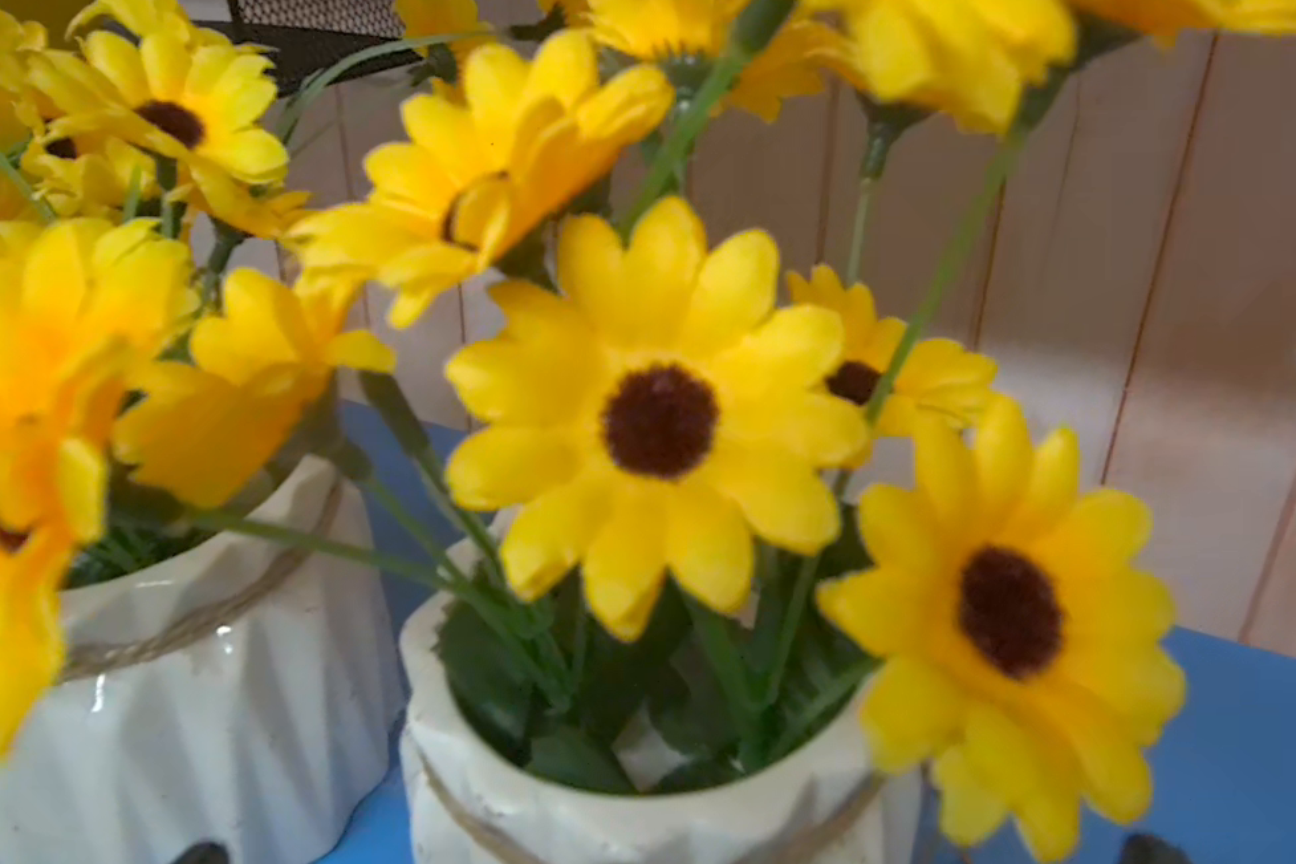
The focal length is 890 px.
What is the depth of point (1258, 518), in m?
0.392
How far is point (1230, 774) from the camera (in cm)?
21.8
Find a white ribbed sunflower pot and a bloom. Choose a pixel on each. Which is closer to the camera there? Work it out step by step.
White ribbed sunflower pot: pixel (230, 742), depth ≈ 17.4 cm
Bloom: pixel (654, 443), depth ≈ 8.8 cm
Compare the depths: 8.8 < 17.4
Closer: bloom
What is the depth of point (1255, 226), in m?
0.353
